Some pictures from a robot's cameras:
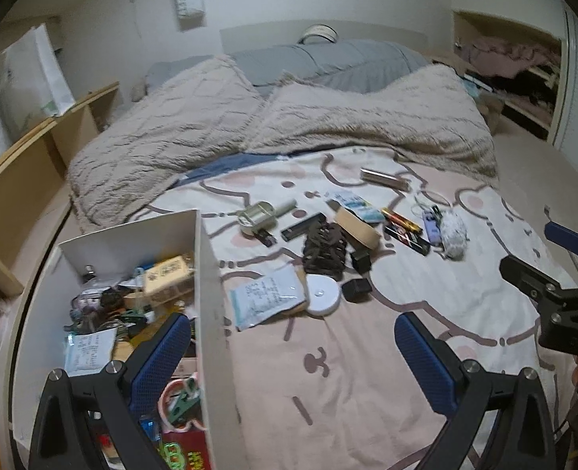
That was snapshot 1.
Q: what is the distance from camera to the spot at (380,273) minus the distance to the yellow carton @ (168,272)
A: 63 mm
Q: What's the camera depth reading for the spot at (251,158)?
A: 555 mm
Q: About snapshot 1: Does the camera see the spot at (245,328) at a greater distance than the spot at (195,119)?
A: no
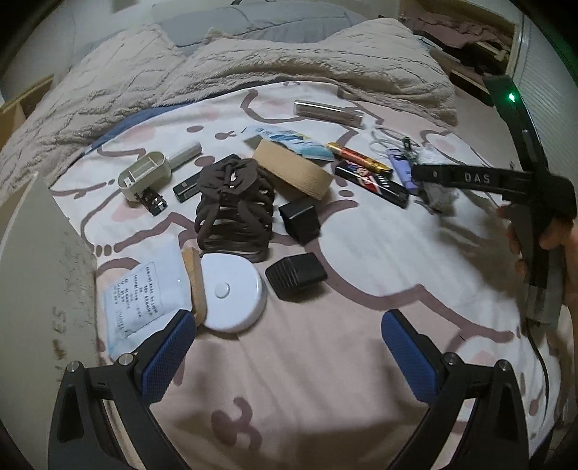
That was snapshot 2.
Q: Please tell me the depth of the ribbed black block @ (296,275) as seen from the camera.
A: 135 mm
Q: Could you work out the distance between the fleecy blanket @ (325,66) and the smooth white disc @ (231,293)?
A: 406 mm
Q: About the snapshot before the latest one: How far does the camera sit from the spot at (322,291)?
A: 298 mm
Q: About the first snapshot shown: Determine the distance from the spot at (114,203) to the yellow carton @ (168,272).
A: 323 mm
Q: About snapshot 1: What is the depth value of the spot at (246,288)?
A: 317 mm
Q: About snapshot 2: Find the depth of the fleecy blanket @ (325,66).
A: 299 mm
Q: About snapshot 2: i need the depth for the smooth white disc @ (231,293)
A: 137 mm
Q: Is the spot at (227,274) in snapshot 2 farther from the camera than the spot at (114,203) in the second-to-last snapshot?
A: no
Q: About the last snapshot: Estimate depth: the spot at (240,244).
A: 162 mm
